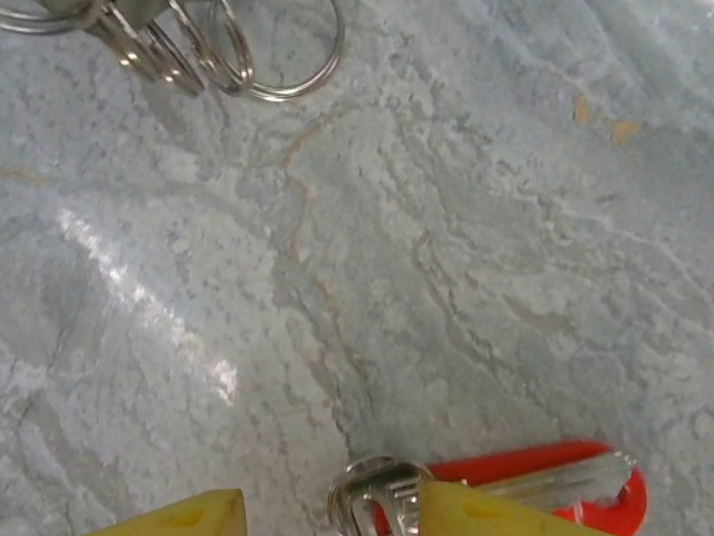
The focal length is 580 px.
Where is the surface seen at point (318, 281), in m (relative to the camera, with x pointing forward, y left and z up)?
(0.107, 0.007, -0.003)

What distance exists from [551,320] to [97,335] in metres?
0.087

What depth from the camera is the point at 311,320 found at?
10.8cm

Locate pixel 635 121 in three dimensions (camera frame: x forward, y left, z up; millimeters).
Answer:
(101, -47, 25)

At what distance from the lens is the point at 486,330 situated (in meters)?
0.105

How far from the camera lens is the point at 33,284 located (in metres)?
0.112

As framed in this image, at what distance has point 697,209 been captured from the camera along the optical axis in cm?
10.1

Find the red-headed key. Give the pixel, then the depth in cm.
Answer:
(524,486), 10.5 cm

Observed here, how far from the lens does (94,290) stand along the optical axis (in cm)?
11.1

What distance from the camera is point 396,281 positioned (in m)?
0.106

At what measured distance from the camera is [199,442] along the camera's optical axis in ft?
0.365

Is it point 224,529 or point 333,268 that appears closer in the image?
point 224,529

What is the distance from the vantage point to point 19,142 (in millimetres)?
110

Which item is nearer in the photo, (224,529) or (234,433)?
(224,529)

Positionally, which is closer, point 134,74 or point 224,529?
point 224,529

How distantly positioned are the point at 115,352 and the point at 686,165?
0.361 feet

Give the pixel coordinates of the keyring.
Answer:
[177,9]

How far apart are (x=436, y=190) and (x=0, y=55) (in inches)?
3.45

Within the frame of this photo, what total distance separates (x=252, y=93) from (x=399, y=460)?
7.4 cm
